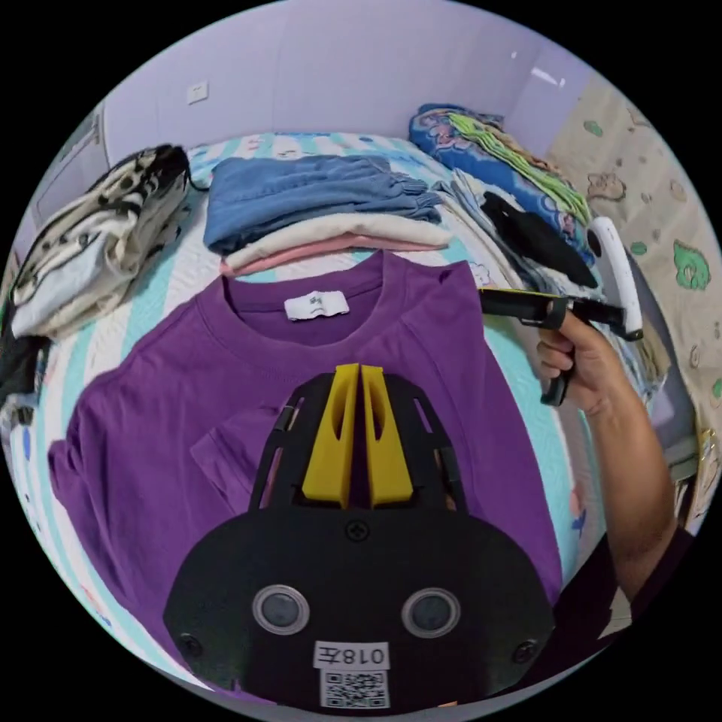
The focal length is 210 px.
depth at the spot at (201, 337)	19 cm
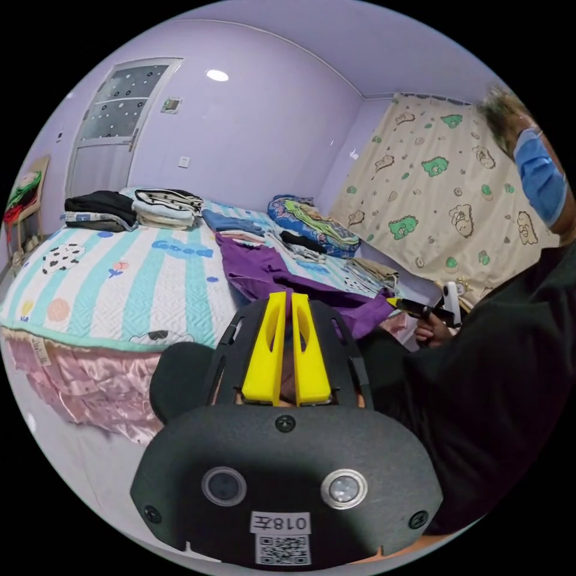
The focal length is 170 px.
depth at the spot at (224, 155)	154 cm
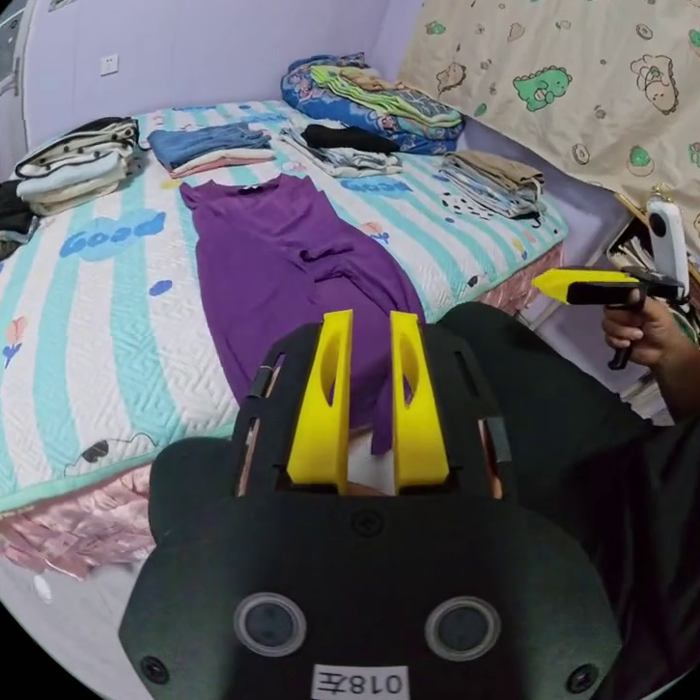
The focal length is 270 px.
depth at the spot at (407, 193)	88 cm
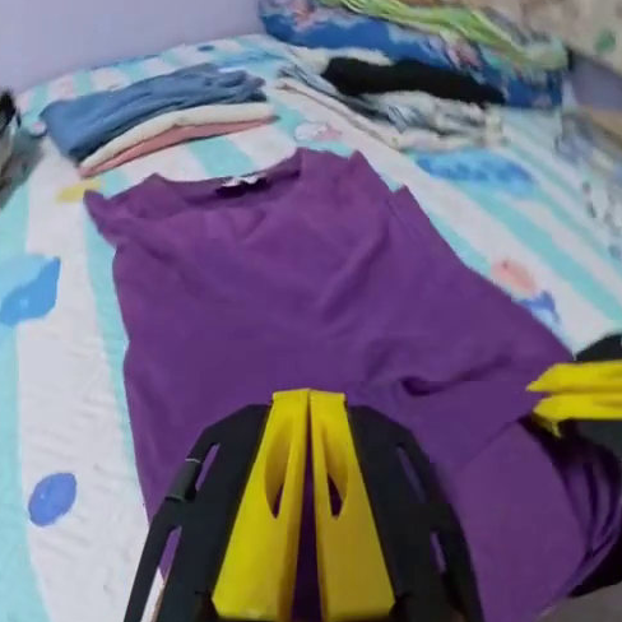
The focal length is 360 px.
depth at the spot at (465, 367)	27 cm
